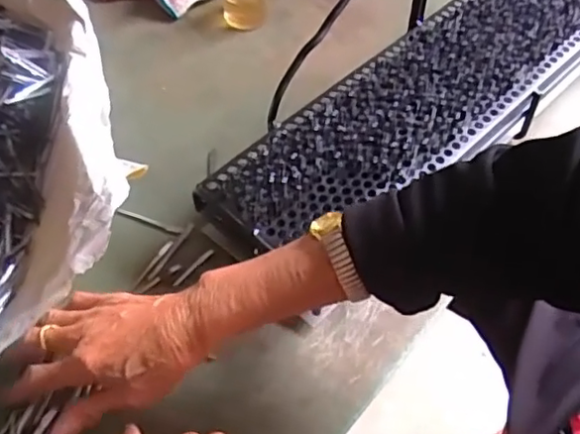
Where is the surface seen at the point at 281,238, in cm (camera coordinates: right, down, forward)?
(-0.6, 1.7, 49.7)

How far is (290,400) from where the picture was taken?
49.9 cm

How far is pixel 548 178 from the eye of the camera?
37.3 centimetres

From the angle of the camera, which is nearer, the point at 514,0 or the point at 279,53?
the point at 514,0

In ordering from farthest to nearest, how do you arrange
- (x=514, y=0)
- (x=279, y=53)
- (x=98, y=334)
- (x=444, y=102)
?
1. (x=279, y=53)
2. (x=514, y=0)
3. (x=444, y=102)
4. (x=98, y=334)

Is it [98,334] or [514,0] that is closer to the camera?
[98,334]

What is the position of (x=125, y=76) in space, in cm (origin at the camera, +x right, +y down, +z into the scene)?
(-18.3, -15.8, 69.6)

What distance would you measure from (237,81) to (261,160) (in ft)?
0.679

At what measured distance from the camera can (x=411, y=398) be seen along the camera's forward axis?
1.029 metres

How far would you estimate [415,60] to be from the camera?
0.592m

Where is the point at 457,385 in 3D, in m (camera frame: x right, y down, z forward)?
(0.277, 0.277, 1.010)

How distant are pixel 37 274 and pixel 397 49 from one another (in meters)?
0.394

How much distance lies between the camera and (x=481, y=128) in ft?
1.813

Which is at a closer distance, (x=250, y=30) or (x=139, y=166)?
(x=139, y=166)

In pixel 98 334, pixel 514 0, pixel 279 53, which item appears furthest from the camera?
pixel 279 53

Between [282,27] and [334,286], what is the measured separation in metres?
0.475

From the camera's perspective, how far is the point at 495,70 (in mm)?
588

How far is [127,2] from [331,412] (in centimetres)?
56.8

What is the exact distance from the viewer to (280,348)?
50.8cm

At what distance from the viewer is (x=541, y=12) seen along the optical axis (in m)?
0.633

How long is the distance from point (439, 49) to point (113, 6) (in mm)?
420

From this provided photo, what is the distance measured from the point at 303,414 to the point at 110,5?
1.831ft

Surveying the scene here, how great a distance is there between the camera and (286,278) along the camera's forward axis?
1.338ft
